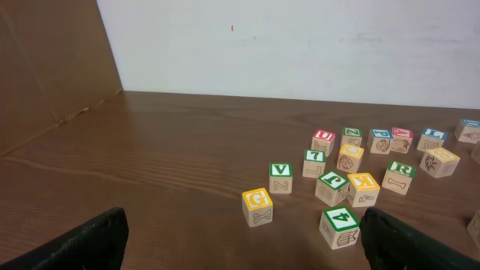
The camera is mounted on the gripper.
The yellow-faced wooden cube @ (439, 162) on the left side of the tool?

no

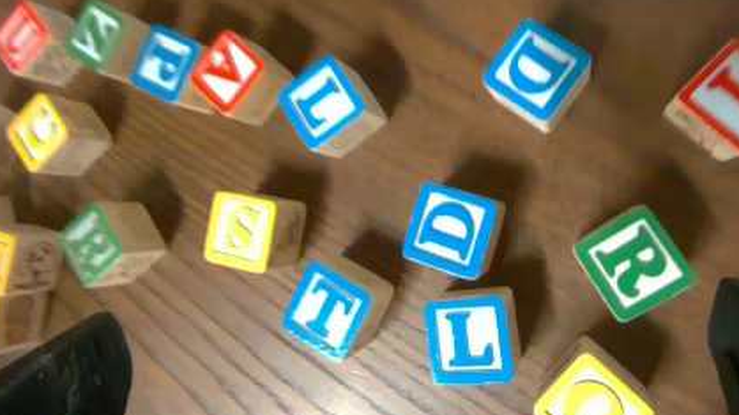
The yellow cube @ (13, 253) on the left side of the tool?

yes

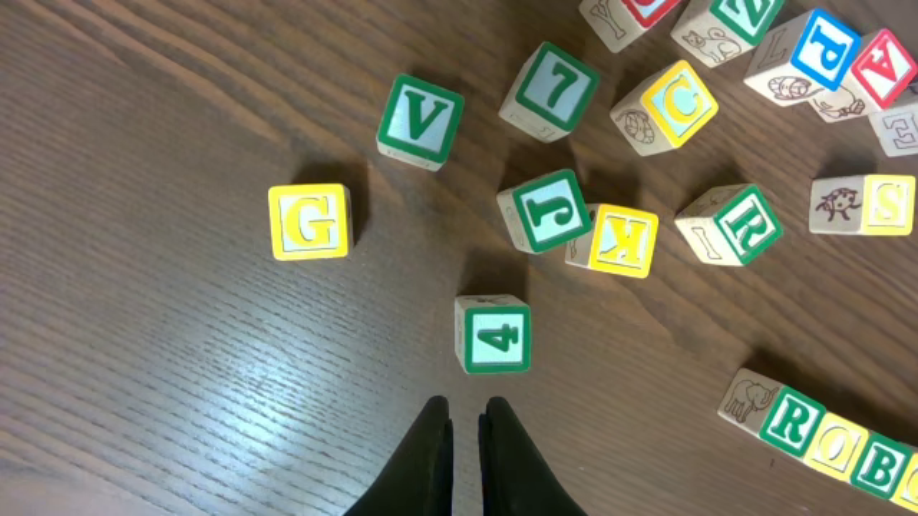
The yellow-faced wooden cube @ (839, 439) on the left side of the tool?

no

